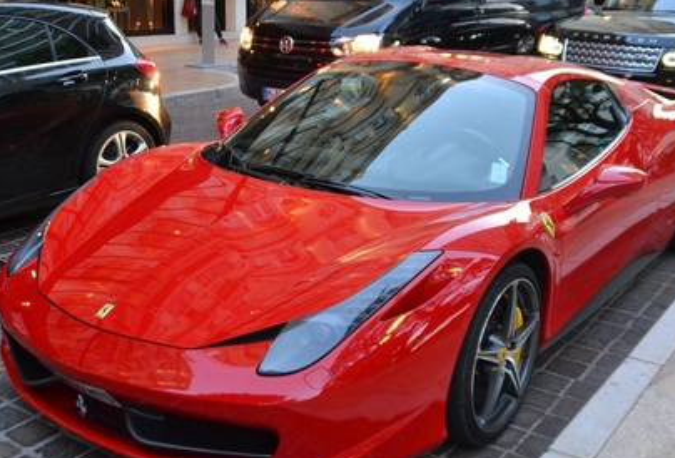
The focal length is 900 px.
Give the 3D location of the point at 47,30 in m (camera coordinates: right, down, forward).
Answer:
(-1.91, -1.31, 6.01)

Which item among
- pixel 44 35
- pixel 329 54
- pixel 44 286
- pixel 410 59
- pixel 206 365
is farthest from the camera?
pixel 329 54

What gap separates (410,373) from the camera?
292cm

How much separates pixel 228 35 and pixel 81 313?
55.8 feet

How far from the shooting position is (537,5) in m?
11.3

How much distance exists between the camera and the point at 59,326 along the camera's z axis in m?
3.07

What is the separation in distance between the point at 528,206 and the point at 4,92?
136 inches

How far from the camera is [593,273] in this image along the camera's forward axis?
165 inches

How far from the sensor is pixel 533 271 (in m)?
3.67

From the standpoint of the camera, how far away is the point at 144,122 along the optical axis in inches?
260

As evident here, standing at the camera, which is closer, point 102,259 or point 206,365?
point 206,365

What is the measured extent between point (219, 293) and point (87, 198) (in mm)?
1259

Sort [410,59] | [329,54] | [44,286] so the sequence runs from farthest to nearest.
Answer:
[329,54]
[410,59]
[44,286]

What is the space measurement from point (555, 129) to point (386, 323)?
5.47ft

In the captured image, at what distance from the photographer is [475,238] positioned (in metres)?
3.29

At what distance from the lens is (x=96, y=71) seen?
616cm

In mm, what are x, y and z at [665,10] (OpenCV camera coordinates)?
(3500, -2324, 9493)

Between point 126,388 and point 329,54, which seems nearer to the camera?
point 126,388

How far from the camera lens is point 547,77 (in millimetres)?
4272

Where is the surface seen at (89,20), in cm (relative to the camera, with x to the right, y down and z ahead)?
(-173, -145, 634)

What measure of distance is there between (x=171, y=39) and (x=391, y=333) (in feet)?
52.8

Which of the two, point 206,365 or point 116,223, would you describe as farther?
point 116,223

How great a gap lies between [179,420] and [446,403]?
36.9 inches
